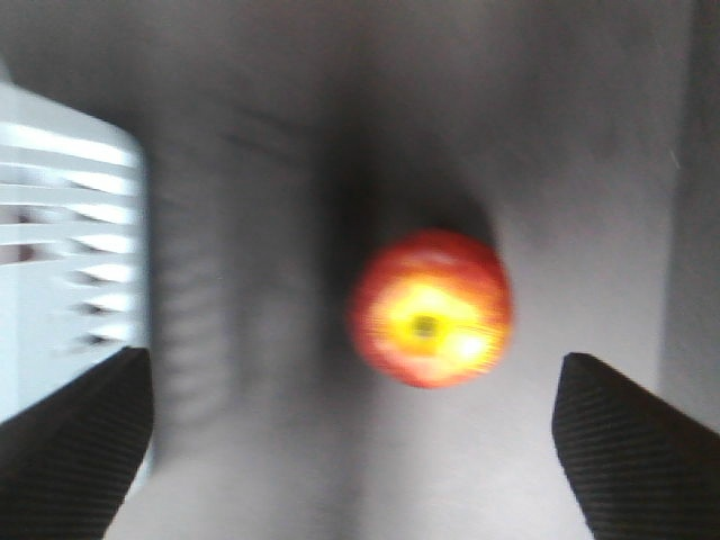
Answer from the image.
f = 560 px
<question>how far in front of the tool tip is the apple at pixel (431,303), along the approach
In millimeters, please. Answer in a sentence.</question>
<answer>The fingertips would come level with the apple at pixel (431,303) after a forward move of 101 millimeters.</answer>
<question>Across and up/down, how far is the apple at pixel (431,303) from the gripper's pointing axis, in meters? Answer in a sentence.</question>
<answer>In gripper coordinates, pointing the fingers straight at the apple at pixel (431,303) calls for a shift of 0.027 meters to the right and 0.032 meters down.</answer>
